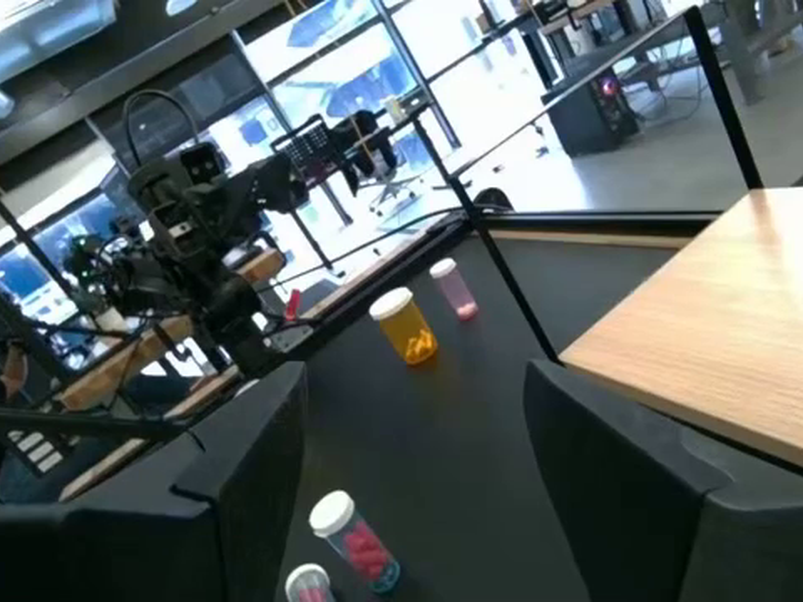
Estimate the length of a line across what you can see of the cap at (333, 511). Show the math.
Physical span ≈ 2.6 cm
Edge pixels: (314, 531), (349, 497)
Span in pixels = √((349 − 314)² + (531 − 497)²) = 49 px
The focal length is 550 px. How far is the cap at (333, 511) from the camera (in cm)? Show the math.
Distance from the camera = focal length × physical span / span in pixels = 550 × 2.6 / 49 = 29.2 cm
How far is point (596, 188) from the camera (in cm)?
284.7
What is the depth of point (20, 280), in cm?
327.7
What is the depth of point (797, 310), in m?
0.264
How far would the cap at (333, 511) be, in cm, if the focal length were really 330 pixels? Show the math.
Distance from the camera = focal length × physical span / span in pixels = 330 × 2.6 / 49 = 17.5 cm
